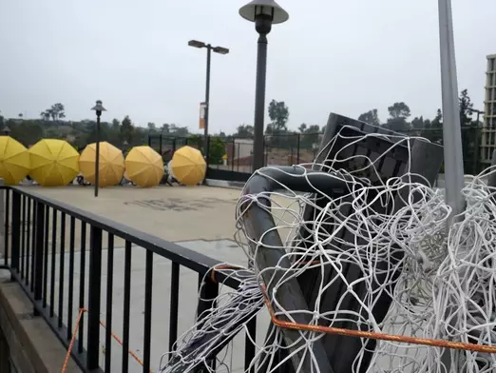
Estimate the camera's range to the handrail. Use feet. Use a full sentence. The estimated depth of the handrail from the camera is 15.6 ft.
